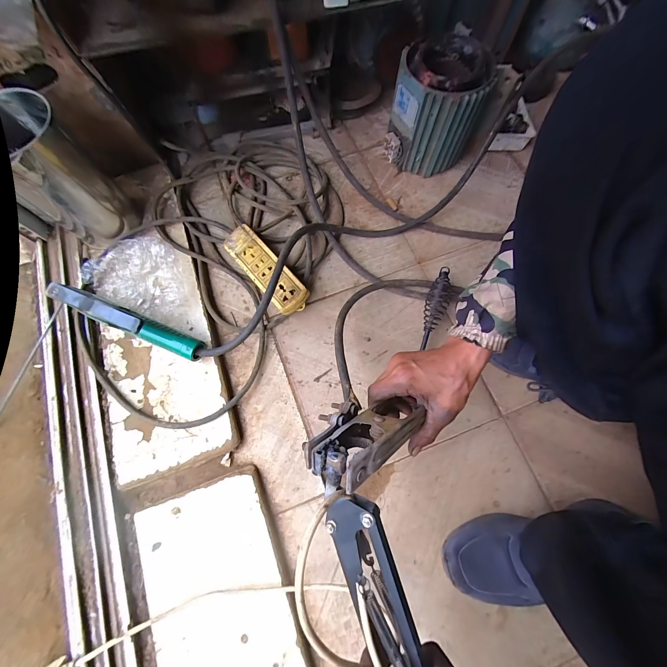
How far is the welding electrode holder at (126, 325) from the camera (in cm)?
46.5
